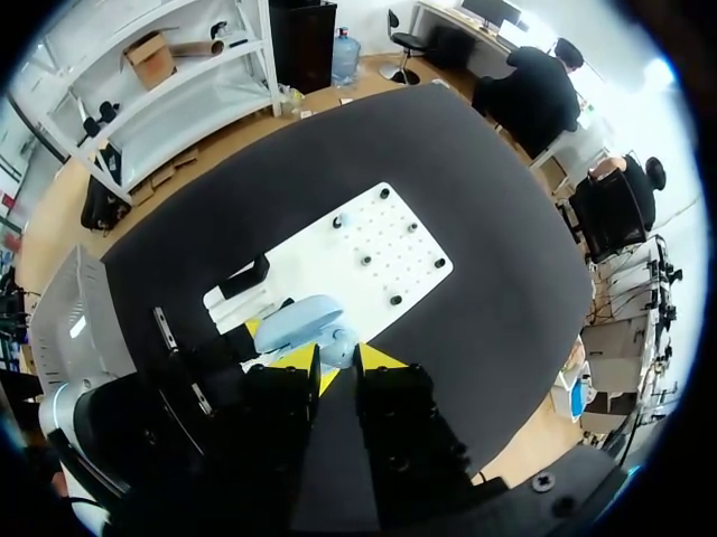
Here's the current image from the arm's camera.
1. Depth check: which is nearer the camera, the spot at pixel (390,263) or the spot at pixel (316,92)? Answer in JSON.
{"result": "spot at pixel (390,263)"}
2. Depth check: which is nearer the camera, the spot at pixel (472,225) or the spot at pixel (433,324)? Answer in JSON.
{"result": "spot at pixel (433,324)"}
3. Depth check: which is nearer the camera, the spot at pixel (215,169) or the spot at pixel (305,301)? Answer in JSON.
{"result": "spot at pixel (305,301)"}
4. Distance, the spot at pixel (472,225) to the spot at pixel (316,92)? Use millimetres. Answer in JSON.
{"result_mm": 1573}
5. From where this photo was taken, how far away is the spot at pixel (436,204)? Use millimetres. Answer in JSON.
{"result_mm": 333}
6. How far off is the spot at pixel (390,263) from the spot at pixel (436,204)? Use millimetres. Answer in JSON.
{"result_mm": 126}
